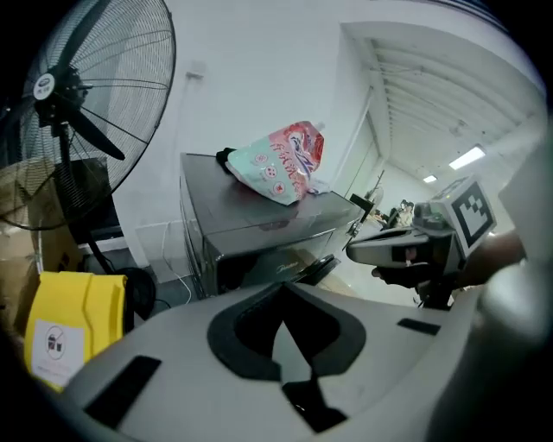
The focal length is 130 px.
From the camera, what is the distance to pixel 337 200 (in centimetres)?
47.0

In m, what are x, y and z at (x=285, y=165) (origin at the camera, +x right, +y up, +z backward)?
(0.012, 0.105, -0.239)

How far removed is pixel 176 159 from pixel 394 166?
550.8cm

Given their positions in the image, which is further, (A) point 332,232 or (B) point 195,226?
(A) point 332,232

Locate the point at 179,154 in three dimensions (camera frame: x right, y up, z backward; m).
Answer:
(-0.520, 0.343, -0.536)

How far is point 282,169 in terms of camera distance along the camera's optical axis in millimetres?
237

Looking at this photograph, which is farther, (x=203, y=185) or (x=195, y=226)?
(x=203, y=185)

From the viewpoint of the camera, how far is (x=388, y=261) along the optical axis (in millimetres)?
126

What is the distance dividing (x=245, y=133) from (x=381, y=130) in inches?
134.04

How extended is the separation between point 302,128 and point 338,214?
0.240 meters

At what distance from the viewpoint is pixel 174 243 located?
23.39 inches

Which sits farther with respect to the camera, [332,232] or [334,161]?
[334,161]

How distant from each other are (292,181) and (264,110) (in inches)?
30.23

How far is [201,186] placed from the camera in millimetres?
212

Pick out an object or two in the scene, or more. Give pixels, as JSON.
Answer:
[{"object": "detergent drawer", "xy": [317, 268]}]

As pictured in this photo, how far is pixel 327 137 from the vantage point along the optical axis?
4.059 ft

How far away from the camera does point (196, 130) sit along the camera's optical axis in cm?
52.7

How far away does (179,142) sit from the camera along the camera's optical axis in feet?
1.650
